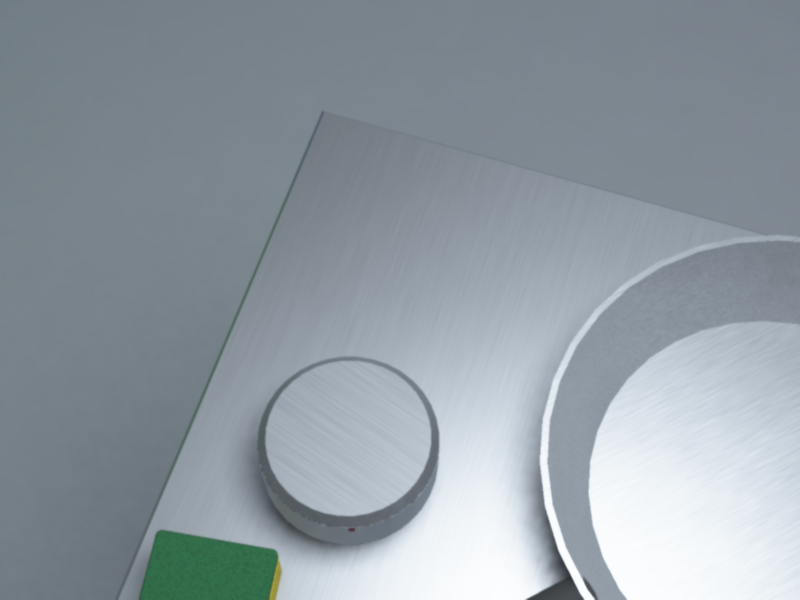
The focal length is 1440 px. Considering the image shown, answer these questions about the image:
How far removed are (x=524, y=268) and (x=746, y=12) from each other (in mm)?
951

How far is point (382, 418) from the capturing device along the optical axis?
670 millimetres

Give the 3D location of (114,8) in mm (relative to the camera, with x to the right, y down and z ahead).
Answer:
(-316, -323, 1590)

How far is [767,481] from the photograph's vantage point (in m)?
0.689

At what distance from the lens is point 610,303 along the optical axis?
0.686 m

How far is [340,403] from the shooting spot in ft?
2.209

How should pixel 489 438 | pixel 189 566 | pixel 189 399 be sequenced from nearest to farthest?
pixel 189 566, pixel 489 438, pixel 189 399

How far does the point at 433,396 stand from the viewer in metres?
0.713

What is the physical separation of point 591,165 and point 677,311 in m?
0.802

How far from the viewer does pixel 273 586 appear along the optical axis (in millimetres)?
650

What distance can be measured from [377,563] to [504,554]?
0.197ft

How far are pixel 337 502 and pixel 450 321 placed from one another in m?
0.126

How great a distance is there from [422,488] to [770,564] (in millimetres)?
167

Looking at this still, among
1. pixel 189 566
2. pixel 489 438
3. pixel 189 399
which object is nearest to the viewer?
pixel 189 566

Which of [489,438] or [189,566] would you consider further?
[489,438]

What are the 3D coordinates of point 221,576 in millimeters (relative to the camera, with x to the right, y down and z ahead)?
(-80, 124, 642)

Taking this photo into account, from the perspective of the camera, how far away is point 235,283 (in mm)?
1436

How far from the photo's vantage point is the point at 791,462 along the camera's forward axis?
694 mm

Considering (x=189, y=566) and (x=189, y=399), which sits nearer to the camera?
(x=189, y=566)

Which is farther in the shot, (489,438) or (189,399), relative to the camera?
(189,399)

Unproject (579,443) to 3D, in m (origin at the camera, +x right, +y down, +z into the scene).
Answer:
(0.086, 0.068, 0.684)

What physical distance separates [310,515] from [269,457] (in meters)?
0.033

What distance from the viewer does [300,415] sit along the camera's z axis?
0.670m
